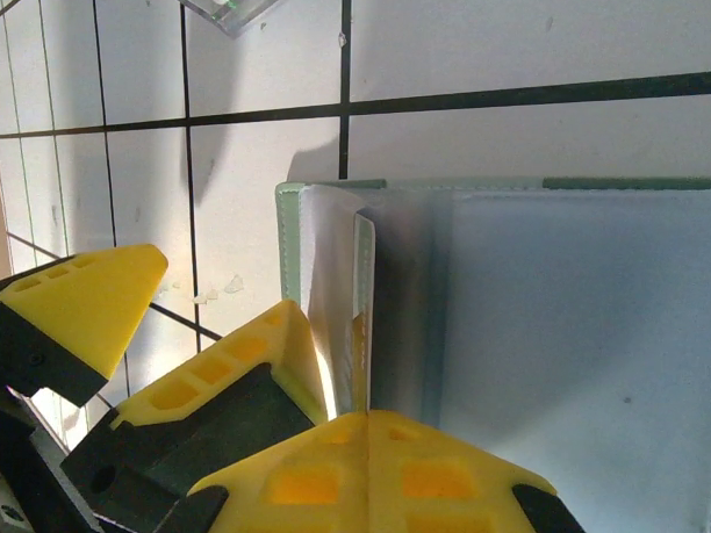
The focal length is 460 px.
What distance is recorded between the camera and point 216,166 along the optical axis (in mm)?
199

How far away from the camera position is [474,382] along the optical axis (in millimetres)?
114

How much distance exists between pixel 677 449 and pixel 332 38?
0.459ft

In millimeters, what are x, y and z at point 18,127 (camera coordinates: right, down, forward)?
(-300, -124, 405)

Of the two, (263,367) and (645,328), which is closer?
(645,328)

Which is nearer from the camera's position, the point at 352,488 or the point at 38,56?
the point at 352,488

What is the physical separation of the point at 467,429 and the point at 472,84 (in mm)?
88

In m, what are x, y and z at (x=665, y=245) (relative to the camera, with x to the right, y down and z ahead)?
(0.058, -0.004, 0.085)

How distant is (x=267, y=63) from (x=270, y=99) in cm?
1.3

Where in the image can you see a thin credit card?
[361, 299]

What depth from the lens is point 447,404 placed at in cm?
12.1

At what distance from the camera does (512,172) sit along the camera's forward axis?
112 millimetres

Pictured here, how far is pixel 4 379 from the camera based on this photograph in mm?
175

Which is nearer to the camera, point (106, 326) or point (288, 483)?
point (288, 483)

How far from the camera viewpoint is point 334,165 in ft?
0.498

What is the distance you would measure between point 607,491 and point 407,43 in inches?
4.77

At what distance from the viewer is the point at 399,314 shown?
12.4 centimetres

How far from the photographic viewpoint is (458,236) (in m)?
0.111
